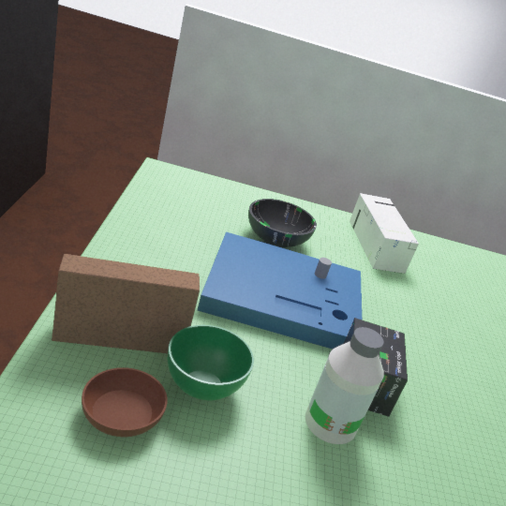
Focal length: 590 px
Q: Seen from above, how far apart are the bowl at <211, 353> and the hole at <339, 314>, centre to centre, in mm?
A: approx. 217 mm
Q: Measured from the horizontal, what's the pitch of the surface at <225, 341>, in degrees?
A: approx. 78 degrees
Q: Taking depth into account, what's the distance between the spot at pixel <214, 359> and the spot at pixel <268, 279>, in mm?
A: approx. 173 mm
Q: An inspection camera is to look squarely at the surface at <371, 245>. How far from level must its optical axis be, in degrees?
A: approx. 0 degrees
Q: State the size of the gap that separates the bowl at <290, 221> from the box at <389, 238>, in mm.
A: approx. 100 mm
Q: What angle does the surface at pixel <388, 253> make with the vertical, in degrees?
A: approx. 0 degrees
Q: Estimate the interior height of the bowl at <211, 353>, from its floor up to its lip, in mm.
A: approx. 44 mm
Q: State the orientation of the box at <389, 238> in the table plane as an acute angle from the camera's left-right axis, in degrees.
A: approx. 83 degrees
